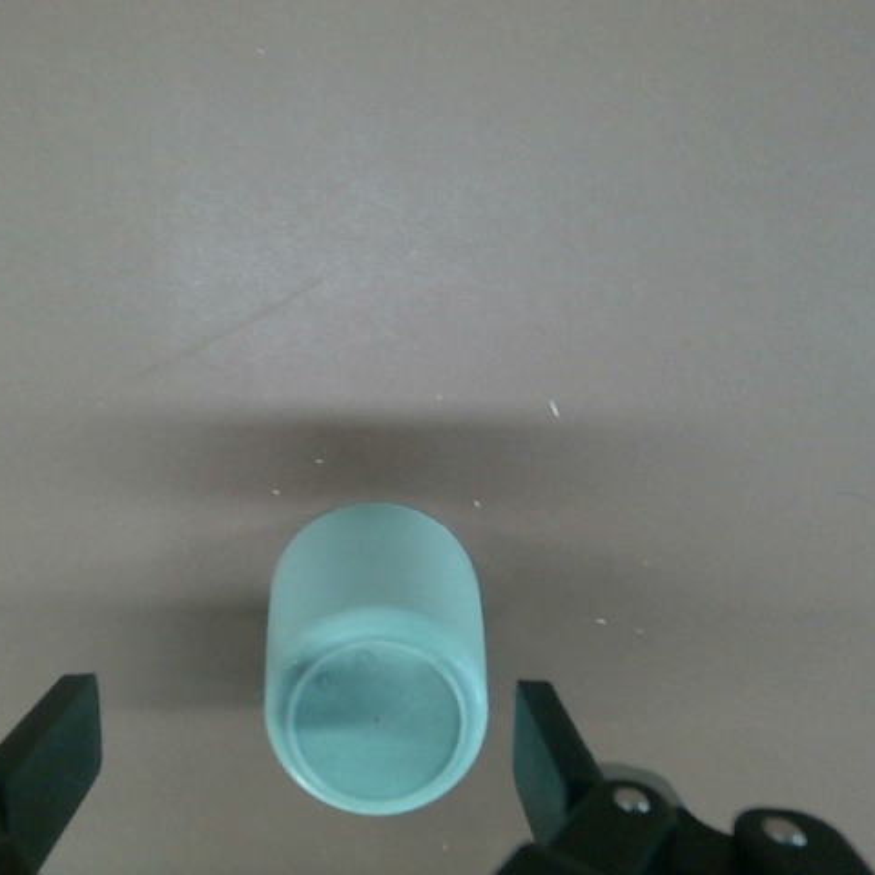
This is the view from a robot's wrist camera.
The real width of the light blue cup is roughly 0.055 metres.
From where the picture was taken, the light blue cup is about 0.170 metres away.
